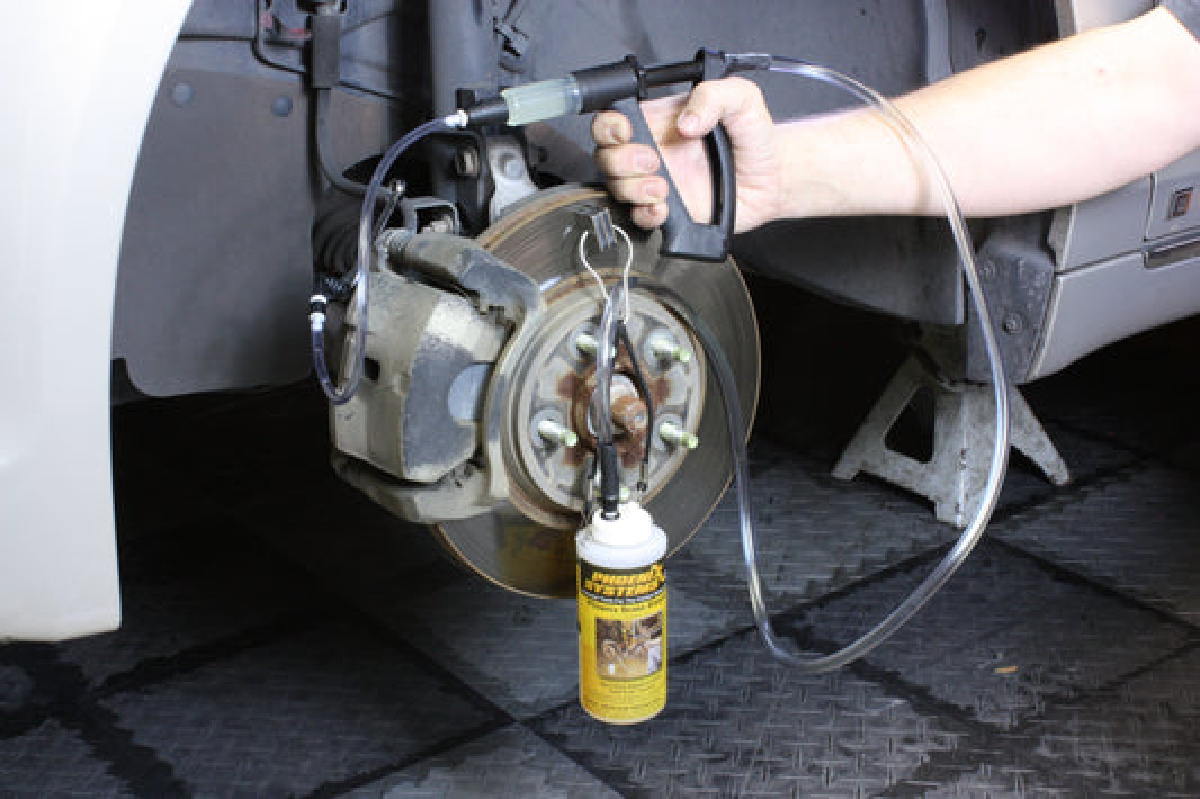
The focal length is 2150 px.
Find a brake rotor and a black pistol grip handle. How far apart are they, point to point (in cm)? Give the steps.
Brake rotor: at (570, 381), depth ≈ 144.9 cm
Black pistol grip handle: at (678, 214), depth ≈ 142.6 cm
Offset in the image plane ≈ 13.2 cm
Depth offset = 144.9 − 142.6 = 2.3 cm
Distance = √(offset in the image plane² + depth offset²) = √(13.2² + 2.3²) = 13.4 cm
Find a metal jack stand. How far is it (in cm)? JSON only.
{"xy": [948, 442], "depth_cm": 194.1}
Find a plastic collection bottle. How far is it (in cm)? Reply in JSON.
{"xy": [622, 617], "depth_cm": 142.6}
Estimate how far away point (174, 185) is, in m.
1.42
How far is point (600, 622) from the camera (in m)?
1.43
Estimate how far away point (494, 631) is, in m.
1.72
